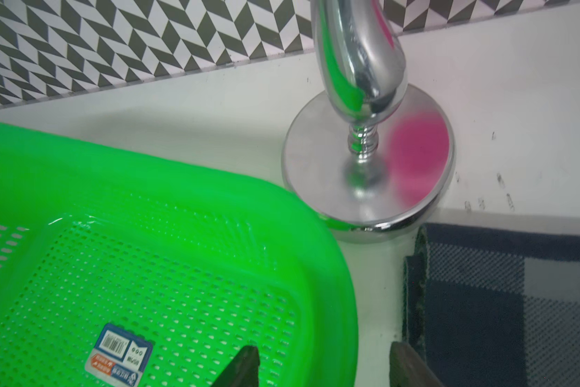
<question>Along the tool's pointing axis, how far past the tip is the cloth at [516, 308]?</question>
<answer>4.2 cm</answer>
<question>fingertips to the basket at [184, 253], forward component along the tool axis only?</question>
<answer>11.6 cm</answer>
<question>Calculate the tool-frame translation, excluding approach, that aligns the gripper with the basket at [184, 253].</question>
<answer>Left by 10.9 cm, down by 4.1 cm</answer>
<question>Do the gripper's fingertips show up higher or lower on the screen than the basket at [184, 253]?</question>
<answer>Lower</answer>
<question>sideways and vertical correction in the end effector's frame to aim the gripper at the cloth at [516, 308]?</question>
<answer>Right by 12.9 cm, down by 2.4 cm</answer>
